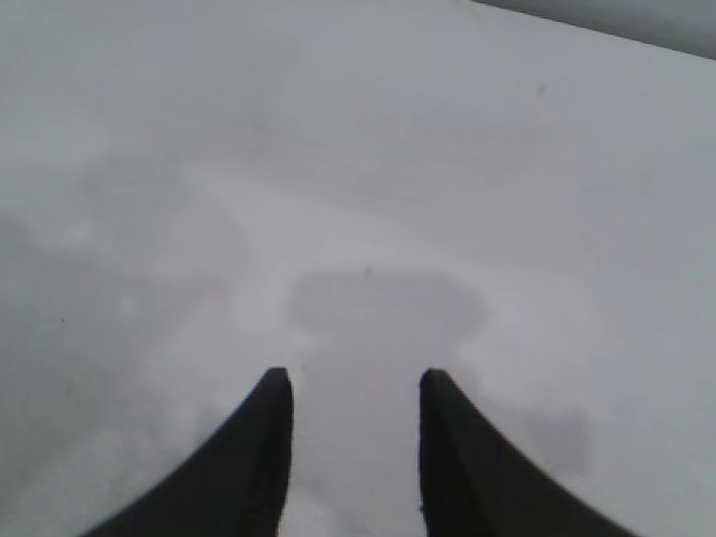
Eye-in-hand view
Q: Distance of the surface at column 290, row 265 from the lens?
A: 26.1 cm
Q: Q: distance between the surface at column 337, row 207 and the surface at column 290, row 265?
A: 3.3 cm
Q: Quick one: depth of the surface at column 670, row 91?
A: 28.0 cm
